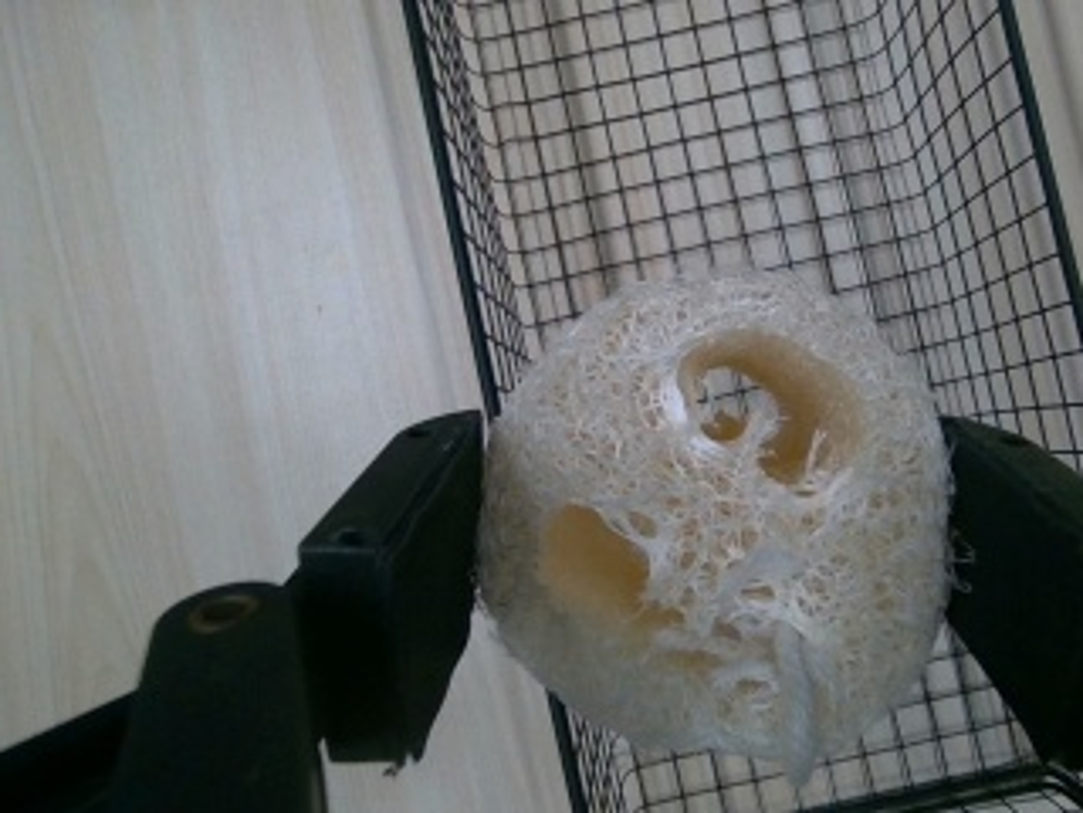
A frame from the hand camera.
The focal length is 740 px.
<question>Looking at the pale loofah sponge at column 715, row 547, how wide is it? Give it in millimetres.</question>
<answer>about 55 millimetres</answer>
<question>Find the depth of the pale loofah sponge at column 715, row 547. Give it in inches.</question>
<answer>about 3.2 inches</answer>
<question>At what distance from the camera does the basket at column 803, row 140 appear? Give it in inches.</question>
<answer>about 10.2 inches</answer>
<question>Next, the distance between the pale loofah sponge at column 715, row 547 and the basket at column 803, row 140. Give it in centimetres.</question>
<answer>about 21.5 centimetres</answer>
